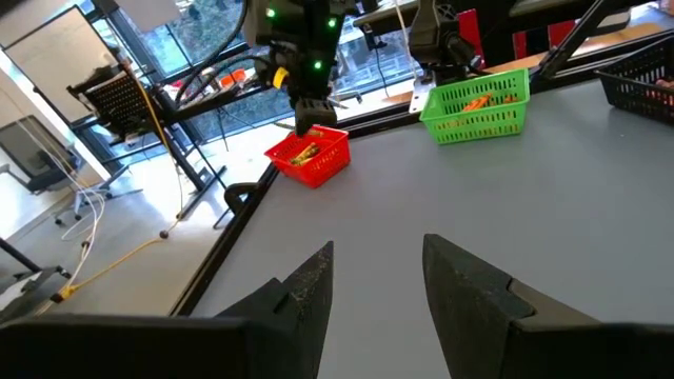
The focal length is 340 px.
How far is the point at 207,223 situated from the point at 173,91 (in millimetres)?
976

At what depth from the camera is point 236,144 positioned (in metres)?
3.727

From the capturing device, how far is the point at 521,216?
0.376 meters

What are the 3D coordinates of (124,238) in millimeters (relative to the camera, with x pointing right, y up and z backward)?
(-1857, -395, -2916)

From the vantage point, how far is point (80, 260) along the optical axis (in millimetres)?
2866

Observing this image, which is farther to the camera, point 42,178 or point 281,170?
point 42,178

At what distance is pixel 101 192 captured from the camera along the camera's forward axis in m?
3.982

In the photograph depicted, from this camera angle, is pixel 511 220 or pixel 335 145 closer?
pixel 511 220

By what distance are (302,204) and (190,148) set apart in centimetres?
303.7

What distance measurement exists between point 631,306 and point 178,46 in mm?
3887

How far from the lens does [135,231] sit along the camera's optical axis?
2953mm

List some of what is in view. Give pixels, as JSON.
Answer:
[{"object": "red tray", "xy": [309, 156]}]

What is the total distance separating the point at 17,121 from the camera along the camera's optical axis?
3463mm

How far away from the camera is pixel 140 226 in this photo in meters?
2.977

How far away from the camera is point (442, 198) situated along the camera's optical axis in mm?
450

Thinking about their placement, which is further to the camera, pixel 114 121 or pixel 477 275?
pixel 114 121

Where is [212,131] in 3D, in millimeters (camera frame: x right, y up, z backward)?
(-1471, 709, -3911)

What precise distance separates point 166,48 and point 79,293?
2346 mm
